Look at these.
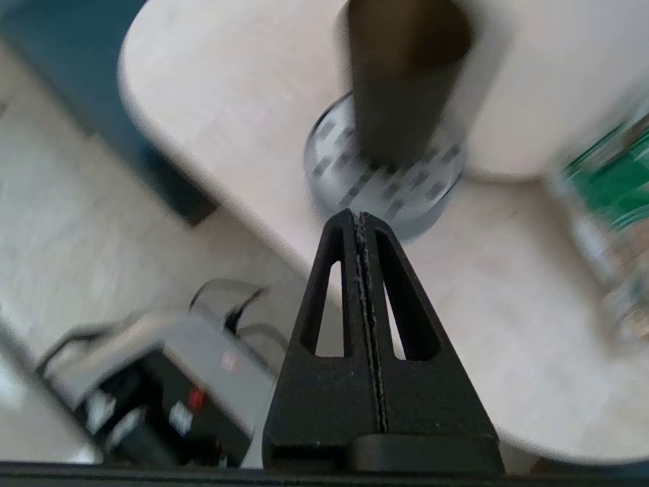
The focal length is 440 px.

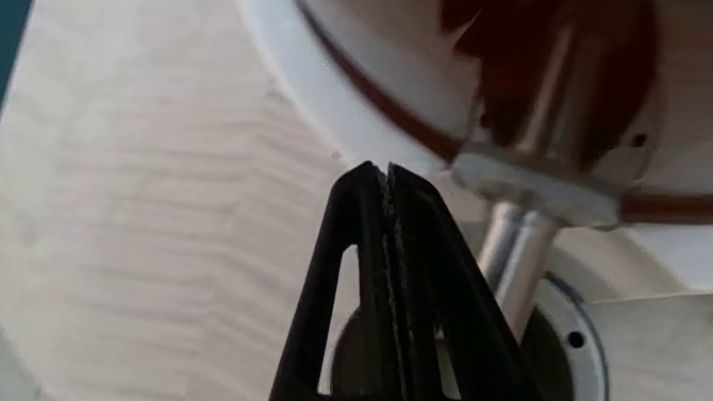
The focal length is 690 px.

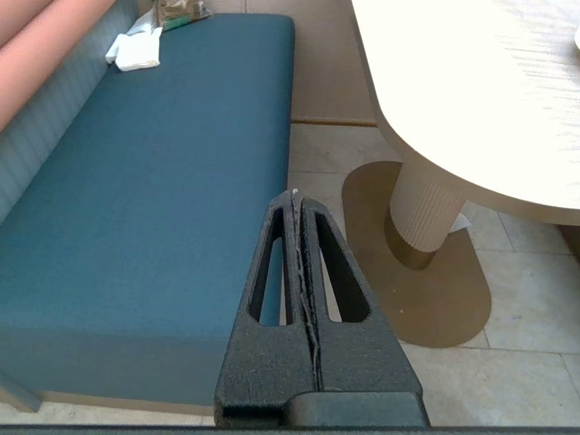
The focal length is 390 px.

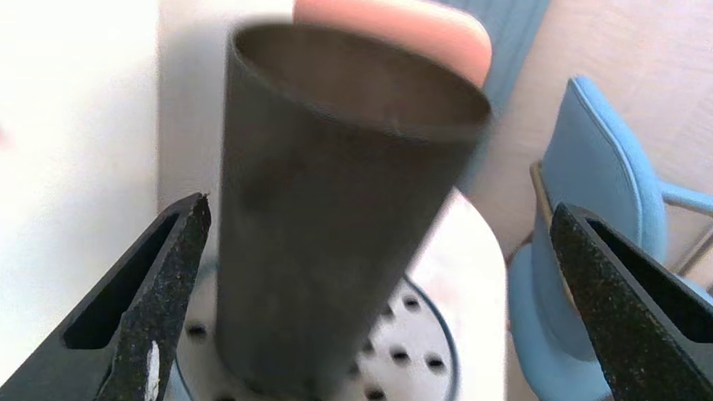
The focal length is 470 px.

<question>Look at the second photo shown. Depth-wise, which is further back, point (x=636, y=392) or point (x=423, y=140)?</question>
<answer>Point (x=636, y=392).</answer>
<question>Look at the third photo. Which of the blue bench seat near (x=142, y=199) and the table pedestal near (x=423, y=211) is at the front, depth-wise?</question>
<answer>The blue bench seat.</answer>
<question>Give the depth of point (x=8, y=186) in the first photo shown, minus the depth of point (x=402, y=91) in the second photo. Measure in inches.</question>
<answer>45.9 inches.</answer>
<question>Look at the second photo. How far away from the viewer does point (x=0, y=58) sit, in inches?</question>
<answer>32.1 inches.</answer>
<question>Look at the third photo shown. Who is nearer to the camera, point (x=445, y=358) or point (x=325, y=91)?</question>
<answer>Point (x=445, y=358).</answer>
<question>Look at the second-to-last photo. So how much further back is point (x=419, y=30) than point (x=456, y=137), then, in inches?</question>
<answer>6.9 inches.</answer>
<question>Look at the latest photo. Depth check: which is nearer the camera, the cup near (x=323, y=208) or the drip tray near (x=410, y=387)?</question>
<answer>The cup.</answer>
